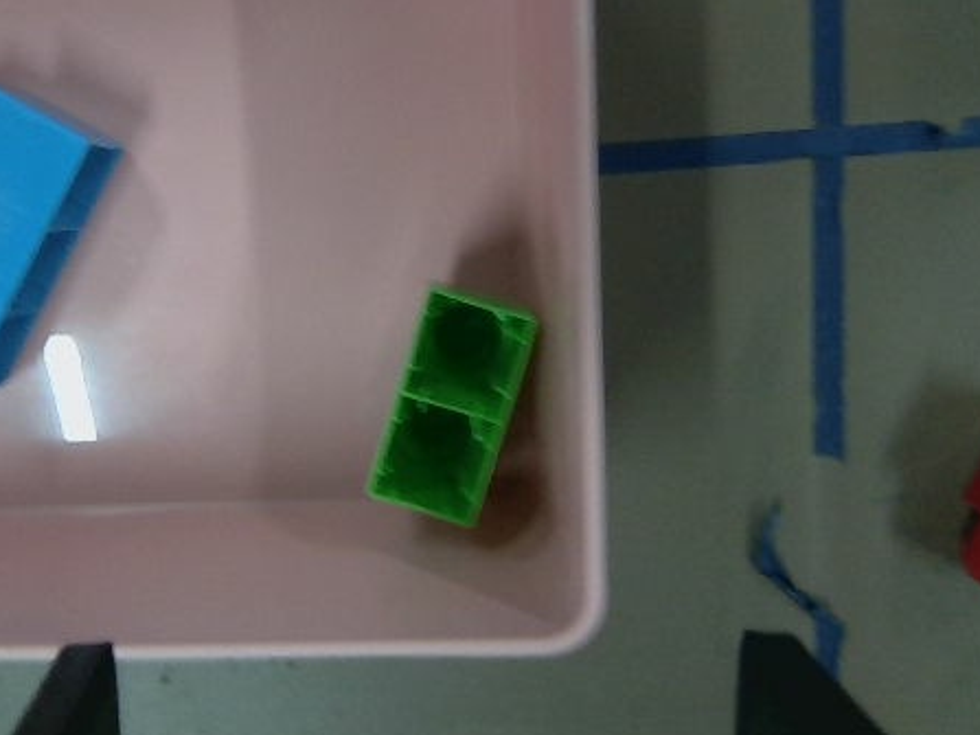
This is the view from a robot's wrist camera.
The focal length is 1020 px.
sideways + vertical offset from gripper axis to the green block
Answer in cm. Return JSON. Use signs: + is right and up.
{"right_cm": 2.6, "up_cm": 2.2}

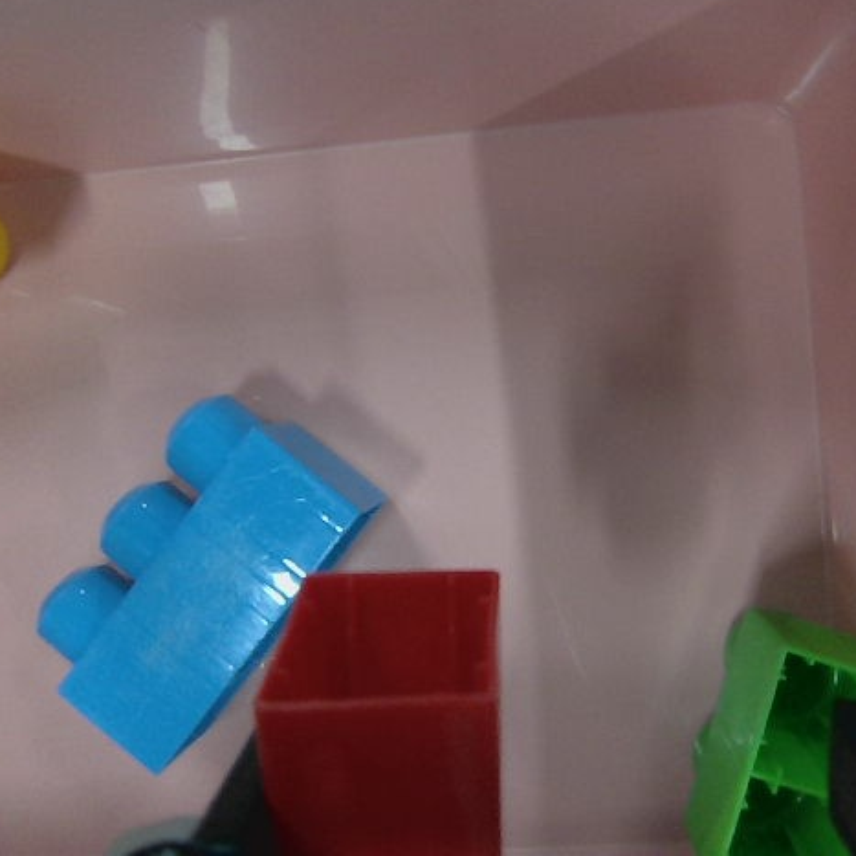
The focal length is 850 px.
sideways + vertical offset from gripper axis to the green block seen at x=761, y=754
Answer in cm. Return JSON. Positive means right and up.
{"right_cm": 5.0, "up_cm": -2.9}

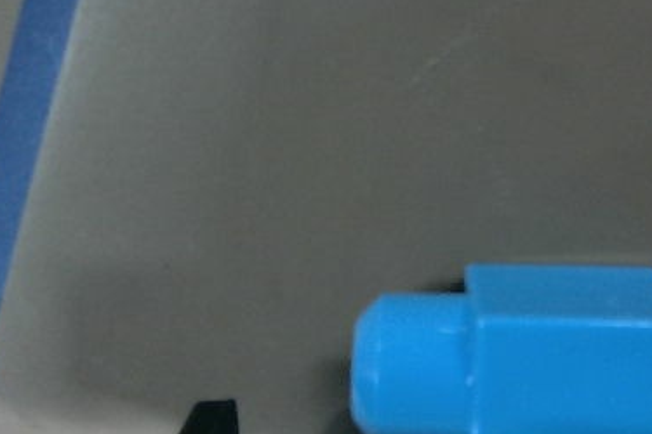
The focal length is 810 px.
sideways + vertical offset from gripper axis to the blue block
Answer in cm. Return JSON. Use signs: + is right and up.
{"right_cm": 0.9, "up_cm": 2.1}

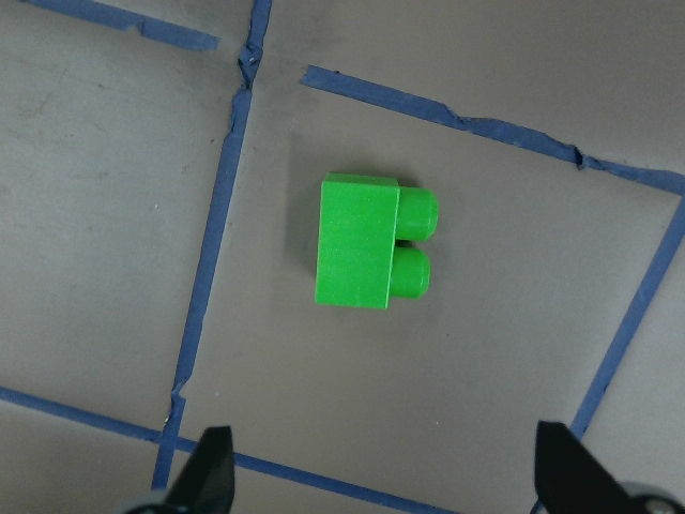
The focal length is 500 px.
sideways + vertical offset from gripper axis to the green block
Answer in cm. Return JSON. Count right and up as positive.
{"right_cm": 0.0, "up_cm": 6.9}

